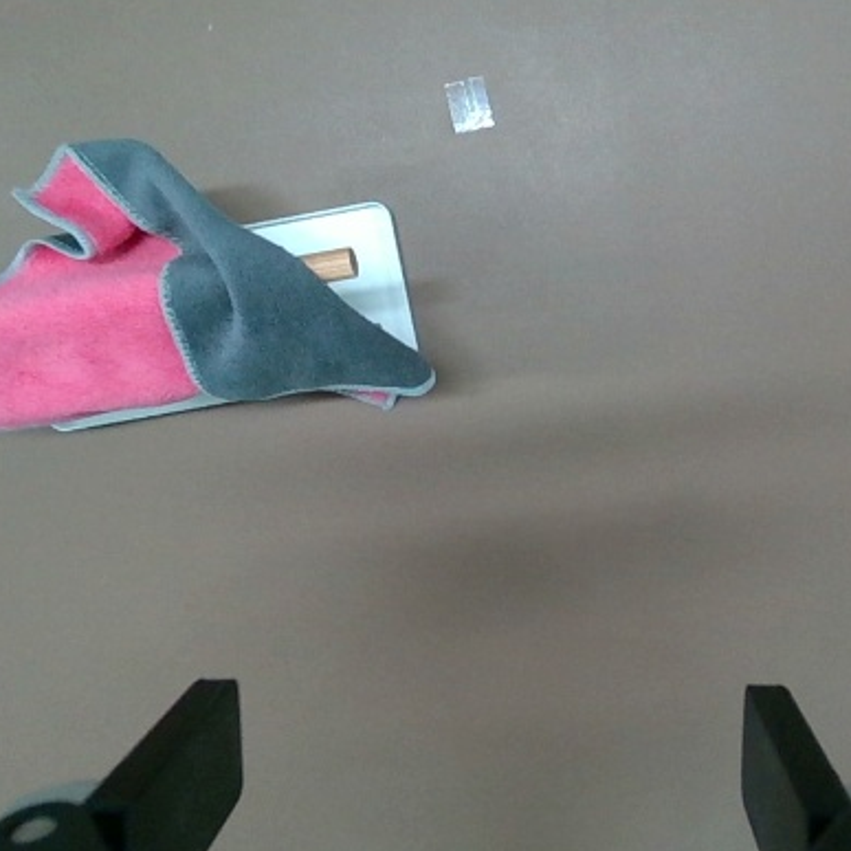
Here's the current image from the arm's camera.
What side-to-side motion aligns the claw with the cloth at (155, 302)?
0.173 metres left
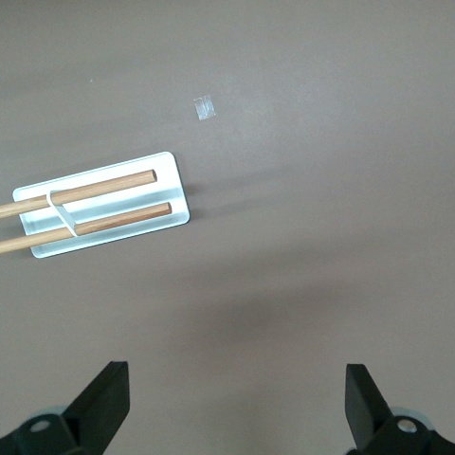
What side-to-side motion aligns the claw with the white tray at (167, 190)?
0.127 metres left
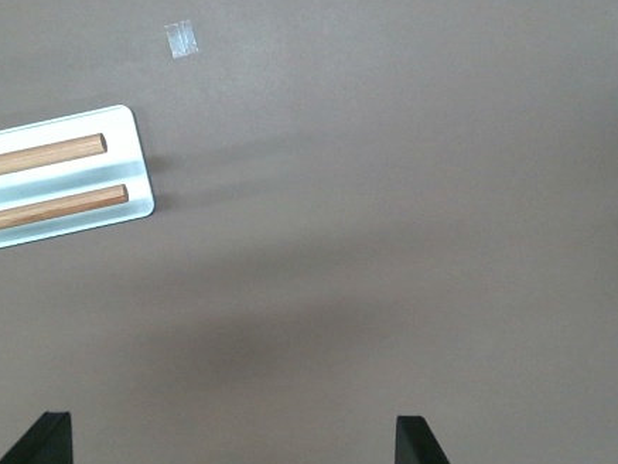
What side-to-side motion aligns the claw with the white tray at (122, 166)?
0.129 metres left
